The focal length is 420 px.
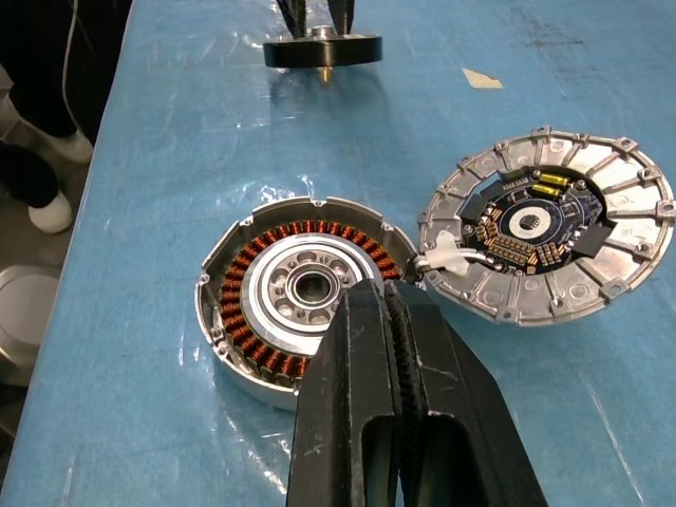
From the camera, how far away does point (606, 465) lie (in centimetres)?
17.6

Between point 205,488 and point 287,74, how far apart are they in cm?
29.4

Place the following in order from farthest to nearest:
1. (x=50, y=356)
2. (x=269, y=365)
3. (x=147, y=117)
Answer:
1. (x=147, y=117)
2. (x=50, y=356)
3. (x=269, y=365)

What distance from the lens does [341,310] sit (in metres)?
0.080

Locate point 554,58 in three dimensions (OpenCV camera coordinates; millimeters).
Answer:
(191, -170, 362)

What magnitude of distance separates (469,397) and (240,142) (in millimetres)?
259

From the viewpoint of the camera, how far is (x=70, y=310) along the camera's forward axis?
211mm

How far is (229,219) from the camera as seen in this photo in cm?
24.7

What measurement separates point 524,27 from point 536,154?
28.1 cm

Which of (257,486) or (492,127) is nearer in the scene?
(257,486)

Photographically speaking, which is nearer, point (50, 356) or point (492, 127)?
point (50, 356)

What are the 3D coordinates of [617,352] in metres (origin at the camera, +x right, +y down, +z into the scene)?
(0.139, 0.049, 0.205)

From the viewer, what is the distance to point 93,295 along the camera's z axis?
216mm

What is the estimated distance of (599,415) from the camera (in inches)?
7.39

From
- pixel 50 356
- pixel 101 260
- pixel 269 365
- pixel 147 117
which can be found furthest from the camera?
pixel 147 117

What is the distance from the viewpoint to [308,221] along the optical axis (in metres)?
0.206

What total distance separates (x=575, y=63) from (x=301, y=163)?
0.265 meters

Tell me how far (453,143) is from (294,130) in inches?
4.43

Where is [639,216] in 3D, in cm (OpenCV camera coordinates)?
(11.1, -1.4, 15.1)

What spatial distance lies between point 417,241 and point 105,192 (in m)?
0.194

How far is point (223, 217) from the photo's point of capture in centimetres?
24.8

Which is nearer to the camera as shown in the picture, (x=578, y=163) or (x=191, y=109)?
(x=578, y=163)

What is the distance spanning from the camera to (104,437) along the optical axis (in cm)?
17.7
